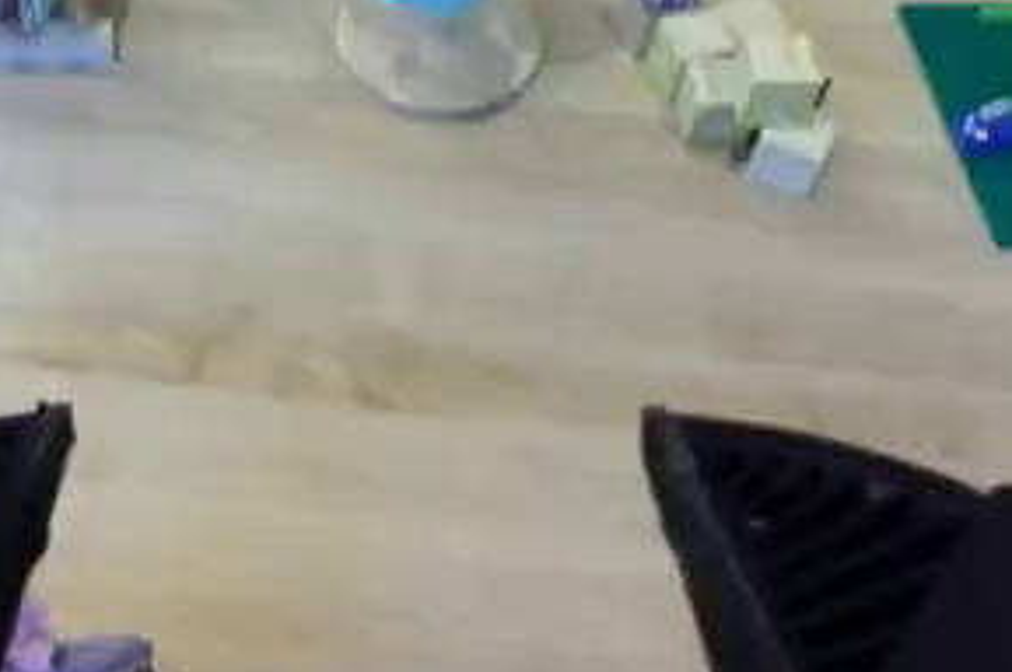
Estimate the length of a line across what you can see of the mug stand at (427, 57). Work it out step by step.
Real size ≈ 9.8 cm
Edge pixels: (341, 57), (541, 57)
Size in pixels = 541 - 341 = 200 px
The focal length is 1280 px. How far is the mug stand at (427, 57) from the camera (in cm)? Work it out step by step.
Depth = focal length * real size / size in pixels = 1280 * 9.8 / 200 = 62.7 cm
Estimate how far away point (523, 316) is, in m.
0.55
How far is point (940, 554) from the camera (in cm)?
13.7
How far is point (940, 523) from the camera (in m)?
0.14
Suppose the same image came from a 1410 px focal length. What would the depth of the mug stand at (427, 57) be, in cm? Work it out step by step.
Depth = focal length * real size / size in pixels = 1410 * 9.8 / 200 = 69.1 cm
